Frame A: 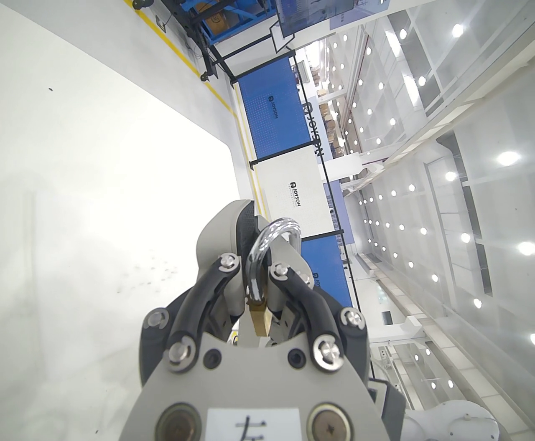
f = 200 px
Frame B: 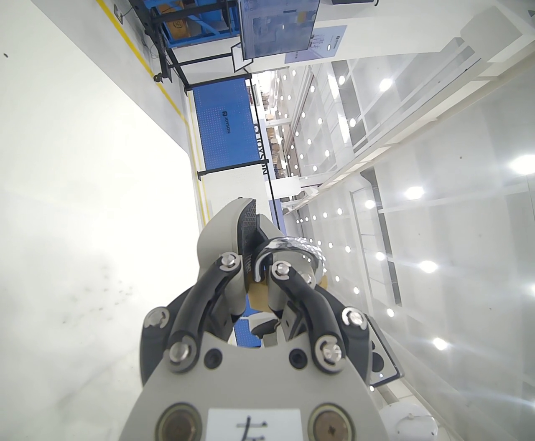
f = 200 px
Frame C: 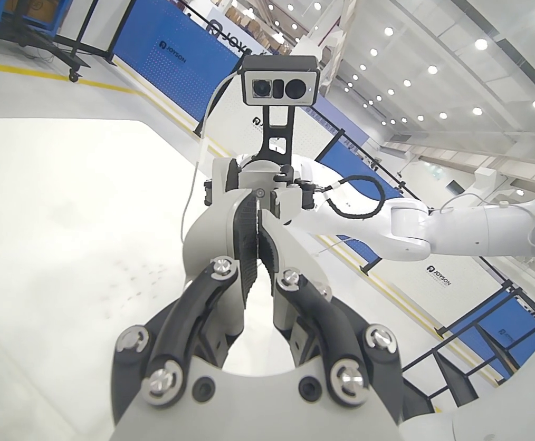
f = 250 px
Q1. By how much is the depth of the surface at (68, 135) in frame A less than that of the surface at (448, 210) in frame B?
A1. 3.21 metres

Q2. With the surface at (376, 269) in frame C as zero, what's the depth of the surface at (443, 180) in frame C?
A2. 2.16 metres

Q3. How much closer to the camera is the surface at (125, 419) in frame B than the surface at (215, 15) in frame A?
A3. 1.96 metres

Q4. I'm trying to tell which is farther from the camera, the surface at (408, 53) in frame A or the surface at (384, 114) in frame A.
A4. the surface at (384, 114) in frame A

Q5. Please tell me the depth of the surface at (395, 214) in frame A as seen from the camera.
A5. 5.91 metres

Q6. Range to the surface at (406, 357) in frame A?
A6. 5.40 metres

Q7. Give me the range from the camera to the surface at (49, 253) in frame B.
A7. 0.19 metres

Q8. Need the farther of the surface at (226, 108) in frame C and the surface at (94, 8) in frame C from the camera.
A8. the surface at (226, 108) in frame C

